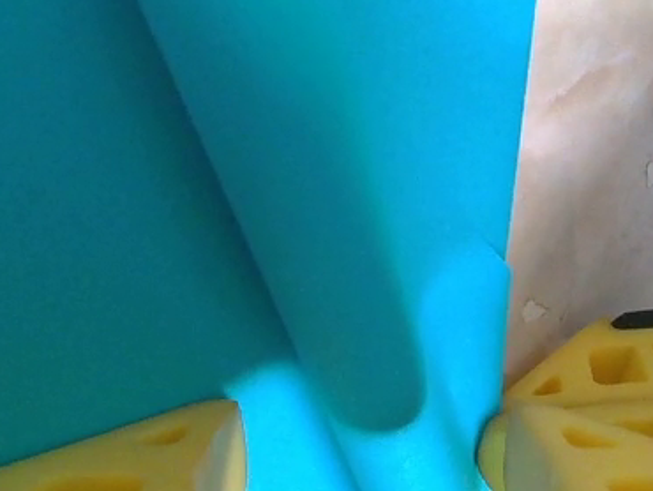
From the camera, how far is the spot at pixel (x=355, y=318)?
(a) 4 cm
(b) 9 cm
b
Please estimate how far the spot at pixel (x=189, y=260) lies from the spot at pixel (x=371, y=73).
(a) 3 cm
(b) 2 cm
a
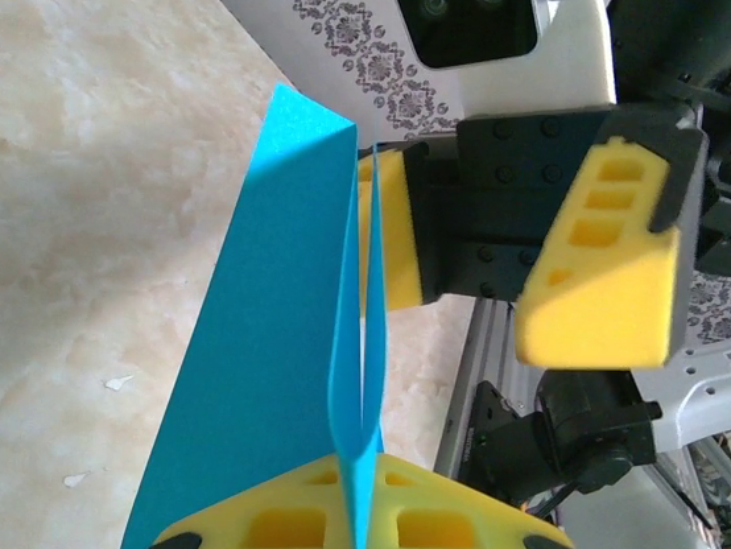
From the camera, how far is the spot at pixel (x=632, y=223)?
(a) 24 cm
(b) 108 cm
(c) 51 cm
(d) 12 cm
d
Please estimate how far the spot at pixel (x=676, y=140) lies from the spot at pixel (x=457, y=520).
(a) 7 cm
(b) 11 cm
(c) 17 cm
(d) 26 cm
b
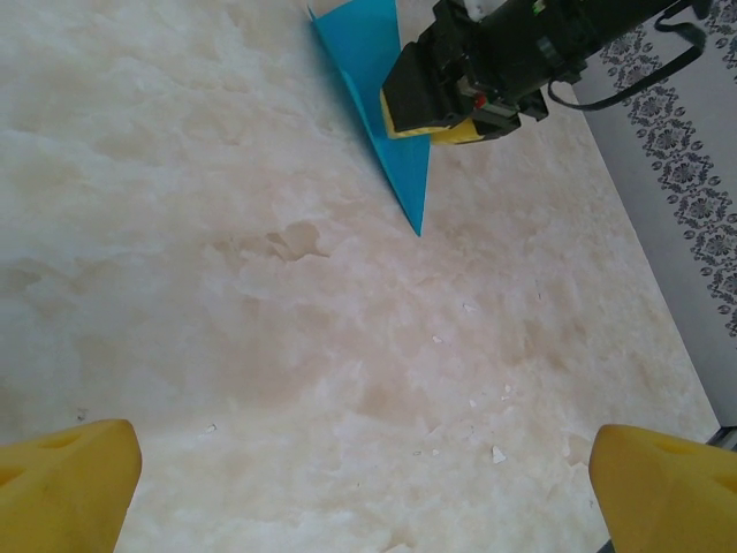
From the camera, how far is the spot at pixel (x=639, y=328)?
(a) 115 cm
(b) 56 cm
b
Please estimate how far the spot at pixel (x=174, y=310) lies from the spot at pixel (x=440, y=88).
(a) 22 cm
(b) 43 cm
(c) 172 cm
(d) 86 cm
a
